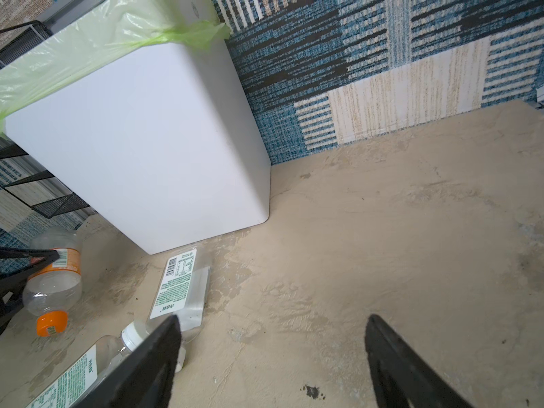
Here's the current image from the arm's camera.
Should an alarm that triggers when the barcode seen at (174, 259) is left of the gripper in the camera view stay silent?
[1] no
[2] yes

[1] no

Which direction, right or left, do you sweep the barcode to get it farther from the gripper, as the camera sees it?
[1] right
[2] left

[2] left

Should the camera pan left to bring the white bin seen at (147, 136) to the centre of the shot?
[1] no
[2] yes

[2] yes

